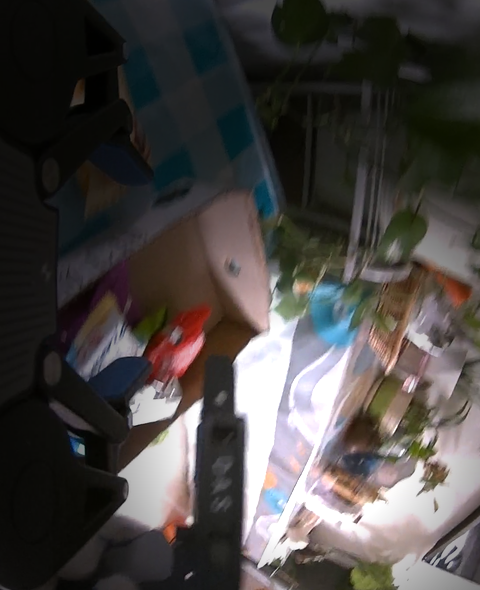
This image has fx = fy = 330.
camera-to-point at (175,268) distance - 334mm
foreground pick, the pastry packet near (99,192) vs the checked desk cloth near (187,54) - the pastry packet
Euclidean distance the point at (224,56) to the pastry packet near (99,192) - 232mm
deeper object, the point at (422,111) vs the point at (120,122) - the point at (422,111)
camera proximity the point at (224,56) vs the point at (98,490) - the point at (98,490)
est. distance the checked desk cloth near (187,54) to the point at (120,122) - 263mm
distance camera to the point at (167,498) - 1052mm
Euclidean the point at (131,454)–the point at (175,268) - 203mm
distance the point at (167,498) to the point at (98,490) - 1232mm
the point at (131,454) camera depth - 304mm
